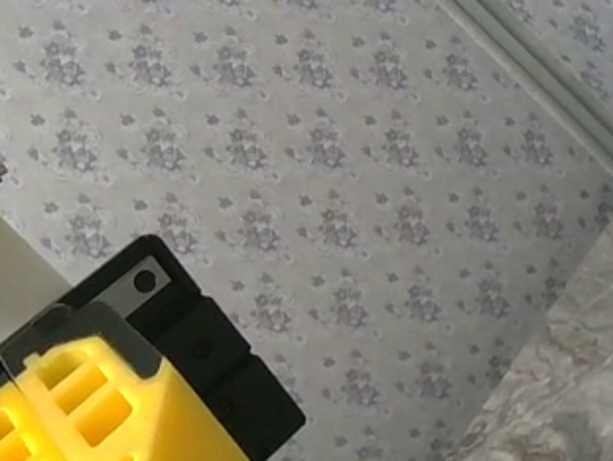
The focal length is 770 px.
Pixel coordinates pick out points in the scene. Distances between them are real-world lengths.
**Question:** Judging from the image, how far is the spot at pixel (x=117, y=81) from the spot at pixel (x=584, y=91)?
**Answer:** 0.524 m

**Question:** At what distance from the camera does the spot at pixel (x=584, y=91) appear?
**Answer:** 0.893 m

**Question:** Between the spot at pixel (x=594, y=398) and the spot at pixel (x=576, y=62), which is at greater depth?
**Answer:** The spot at pixel (x=576, y=62)

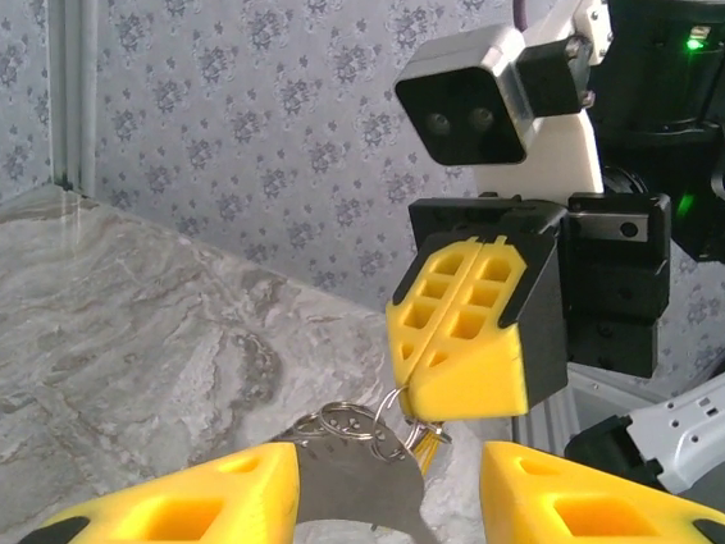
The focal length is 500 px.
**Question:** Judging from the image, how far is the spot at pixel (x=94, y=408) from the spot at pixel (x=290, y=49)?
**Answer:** 0.471 m

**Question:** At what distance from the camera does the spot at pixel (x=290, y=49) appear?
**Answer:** 0.642 m

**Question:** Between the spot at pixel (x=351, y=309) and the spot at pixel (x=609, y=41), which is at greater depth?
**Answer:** The spot at pixel (x=351, y=309)

